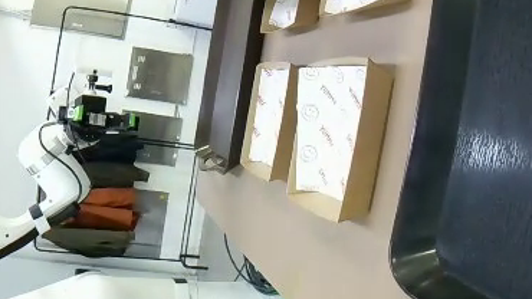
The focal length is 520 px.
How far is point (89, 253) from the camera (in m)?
4.39
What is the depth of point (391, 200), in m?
0.42
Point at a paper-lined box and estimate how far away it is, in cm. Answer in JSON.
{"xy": [342, 94], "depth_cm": 47.9}
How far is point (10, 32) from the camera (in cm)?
402.0
